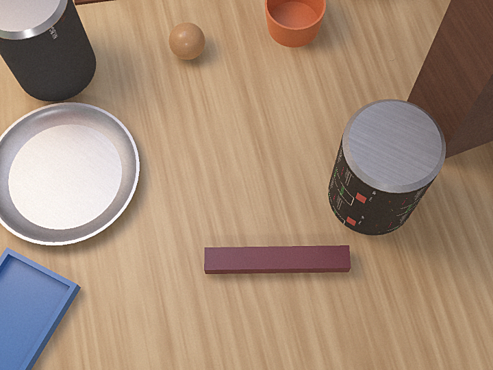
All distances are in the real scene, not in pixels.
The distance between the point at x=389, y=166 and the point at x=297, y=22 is 226 millimeters.
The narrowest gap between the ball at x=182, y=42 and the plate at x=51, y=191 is 81 millimeters.
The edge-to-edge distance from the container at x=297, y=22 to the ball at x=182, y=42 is 60 millimeters.
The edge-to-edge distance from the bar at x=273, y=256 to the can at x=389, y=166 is 16 millimeters.
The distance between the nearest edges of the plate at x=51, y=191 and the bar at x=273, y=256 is 76 millimeters.
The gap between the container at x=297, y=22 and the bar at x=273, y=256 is 197 millimeters.
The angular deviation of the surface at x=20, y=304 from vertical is 90°.
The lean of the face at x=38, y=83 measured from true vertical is 0°.
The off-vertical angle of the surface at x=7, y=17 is 90°.
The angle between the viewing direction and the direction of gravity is 21°.
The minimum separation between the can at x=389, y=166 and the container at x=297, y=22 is 121 millimeters.
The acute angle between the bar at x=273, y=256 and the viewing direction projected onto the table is 89°.
